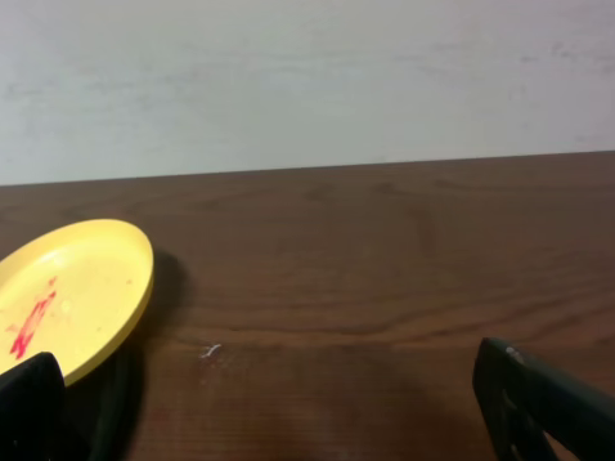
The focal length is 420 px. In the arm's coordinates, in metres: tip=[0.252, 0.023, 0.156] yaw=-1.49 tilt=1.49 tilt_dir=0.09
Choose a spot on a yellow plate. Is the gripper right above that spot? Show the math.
Yellow plate: at (41, 313)
Spot straight below the gripper: below the picture
Error right in the picture ≈ -0.204 m
Error up in the picture ≈ 0.210 m
Picture right, in the arm's axes = (cos(yaw), sin(yaw)) = (cos(-1.49), sin(-1.49)) = (0.081, -0.997)
Picture up, in the arm's axes = (-sin(yaw), cos(yaw)) = (0.997, 0.081)
Move = error right × picture right + error up × picture up = -0.204 × (0.081, -0.997) + 0.210 × (0.997, 0.081) = (0.193, 0.220) m
Goal = tip + move = (0.252, 0.023) + (0.193, 0.220) = (0.445, 0.243) m
Length of the move = √(0.193² + 0.220²) = 0.293 m
Lined up (within 0.02 m)? 0.293 ≥ 0.02, so no
